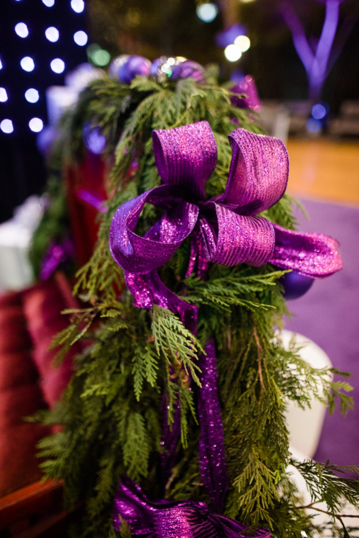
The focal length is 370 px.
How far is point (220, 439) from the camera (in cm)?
44.2
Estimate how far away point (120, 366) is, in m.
0.47
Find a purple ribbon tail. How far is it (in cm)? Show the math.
Position in the image: (212, 432)
Endpoints: (207, 343), (217, 511)
Size in the image = sqrt((217 - 207)^2 + (511 - 343)^2) = 168 px
Actual size: about 20.3 cm
Depth = focal length * actual size / size in the image = 370 * 20.3 / 168 = 44.7 cm
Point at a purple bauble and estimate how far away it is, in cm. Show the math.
Position in the image: (134, 69)
Endpoints: (118, 78), (149, 60)
Size in the image = sqrt((149 - 118)^2 + (78 - 60)^2) = 36 px
Actual size: about 6.0 cm
Depth = focal length * actual size / size in the image = 370 * 6.0 / 36 = 61.7 cm
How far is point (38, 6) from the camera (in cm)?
68.2
